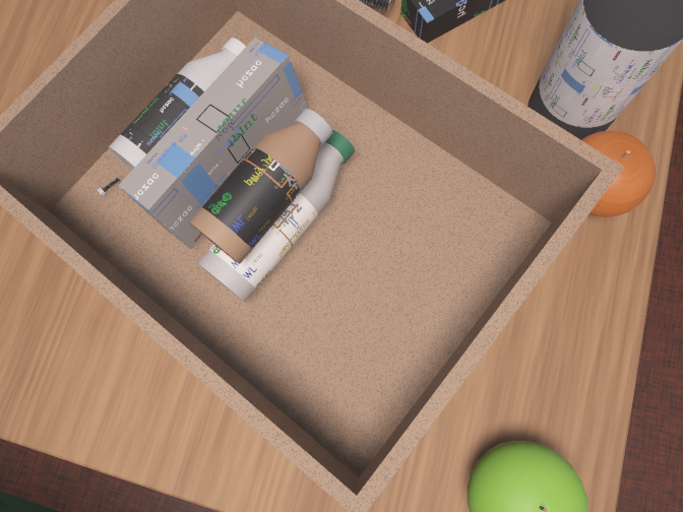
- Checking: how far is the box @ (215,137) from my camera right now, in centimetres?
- 47.7 cm
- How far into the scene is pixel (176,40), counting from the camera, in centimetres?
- 55.8 cm
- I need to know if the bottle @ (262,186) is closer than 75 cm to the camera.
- yes
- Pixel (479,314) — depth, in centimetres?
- 51.8 cm
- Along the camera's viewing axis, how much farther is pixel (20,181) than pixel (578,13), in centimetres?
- 6.8 cm
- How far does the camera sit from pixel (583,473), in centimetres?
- 48.4 cm
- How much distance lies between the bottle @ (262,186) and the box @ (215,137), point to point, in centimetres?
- 6.9 cm
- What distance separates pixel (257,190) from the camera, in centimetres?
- 44.4 cm
